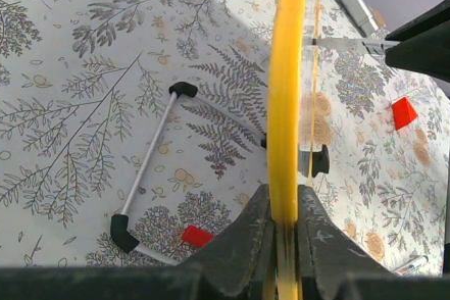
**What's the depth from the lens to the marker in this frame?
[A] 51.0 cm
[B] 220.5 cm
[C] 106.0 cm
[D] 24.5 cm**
[A]

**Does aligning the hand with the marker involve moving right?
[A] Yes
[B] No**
[A]

